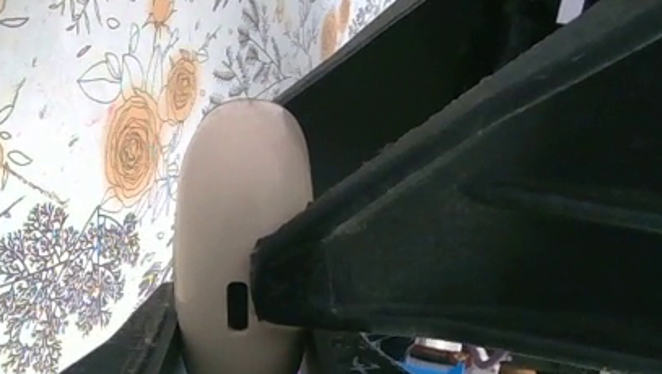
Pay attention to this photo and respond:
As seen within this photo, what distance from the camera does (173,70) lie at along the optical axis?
0.28 m

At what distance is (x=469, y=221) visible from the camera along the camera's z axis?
0.11 m

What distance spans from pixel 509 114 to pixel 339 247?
0.101 ft

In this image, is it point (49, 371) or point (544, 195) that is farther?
point (49, 371)

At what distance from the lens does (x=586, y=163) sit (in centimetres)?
10.8

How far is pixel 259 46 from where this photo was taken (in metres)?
0.36

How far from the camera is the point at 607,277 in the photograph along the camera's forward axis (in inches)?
4.57

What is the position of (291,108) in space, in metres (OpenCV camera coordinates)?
(-0.009, -0.016, 0.147)

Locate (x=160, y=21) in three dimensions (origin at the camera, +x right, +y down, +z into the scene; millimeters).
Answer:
(-65, -62, 259)

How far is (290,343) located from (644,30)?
0.07 m

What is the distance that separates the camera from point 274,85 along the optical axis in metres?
0.39

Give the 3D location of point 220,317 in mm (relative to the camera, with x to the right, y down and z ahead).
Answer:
(-18, 22, 113)

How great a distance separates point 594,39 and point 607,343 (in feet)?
0.15

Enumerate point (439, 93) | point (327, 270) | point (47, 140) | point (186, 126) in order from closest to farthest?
point (327, 270) < point (439, 93) < point (47, 140) < point (186, 126)

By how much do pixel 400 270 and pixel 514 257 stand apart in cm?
1.8

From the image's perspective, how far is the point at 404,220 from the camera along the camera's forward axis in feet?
0.34

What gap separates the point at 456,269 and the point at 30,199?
0.461ft

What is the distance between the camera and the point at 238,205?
110 millimetres

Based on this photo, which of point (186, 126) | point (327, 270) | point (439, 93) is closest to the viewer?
point (327, 270)

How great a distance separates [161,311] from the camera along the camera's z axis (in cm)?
12.0

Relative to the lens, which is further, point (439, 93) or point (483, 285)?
point (439, 93)

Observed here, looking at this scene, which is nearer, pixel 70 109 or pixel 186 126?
pixel 70 109

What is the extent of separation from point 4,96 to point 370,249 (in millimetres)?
126
